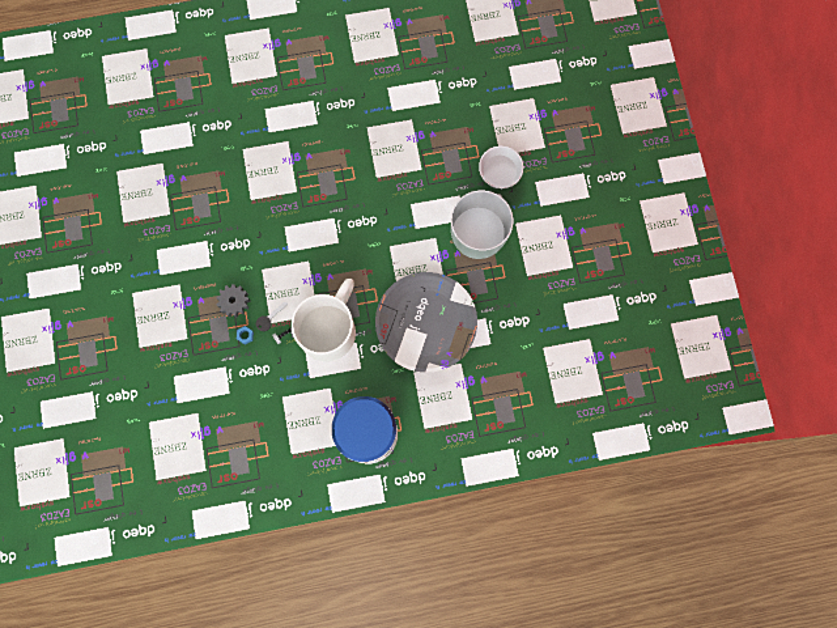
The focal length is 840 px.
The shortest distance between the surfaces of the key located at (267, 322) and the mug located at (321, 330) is 2.7 centimeters.
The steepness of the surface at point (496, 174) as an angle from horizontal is 0°.
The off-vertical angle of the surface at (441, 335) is 90°.
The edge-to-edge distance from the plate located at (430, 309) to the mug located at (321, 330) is 2.6 centimeters.
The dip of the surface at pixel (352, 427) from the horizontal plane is 0°.
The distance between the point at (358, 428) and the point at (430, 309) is 20.9 centimeters.
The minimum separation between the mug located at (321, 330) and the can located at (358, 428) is 6.5 centimeters.
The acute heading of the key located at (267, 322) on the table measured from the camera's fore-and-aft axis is 35°.
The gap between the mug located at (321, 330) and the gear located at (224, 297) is 7.0 centimeters.
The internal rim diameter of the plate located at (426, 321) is 12.1 centimeters.
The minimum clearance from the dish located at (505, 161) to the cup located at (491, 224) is 2.3 centimeters.
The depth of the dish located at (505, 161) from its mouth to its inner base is 1.5 centimeters.
